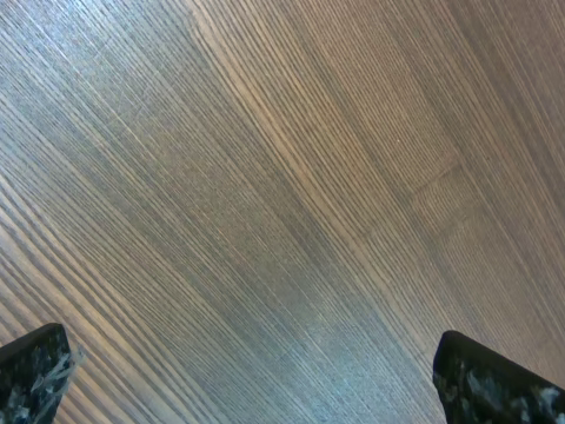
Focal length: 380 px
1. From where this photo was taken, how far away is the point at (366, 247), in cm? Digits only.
25
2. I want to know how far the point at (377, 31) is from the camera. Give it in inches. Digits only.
9
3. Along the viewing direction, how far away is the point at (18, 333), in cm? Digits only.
20
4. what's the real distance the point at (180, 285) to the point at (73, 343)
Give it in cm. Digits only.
7
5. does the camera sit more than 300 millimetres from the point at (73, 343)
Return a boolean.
False
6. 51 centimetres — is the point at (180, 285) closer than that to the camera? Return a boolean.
True
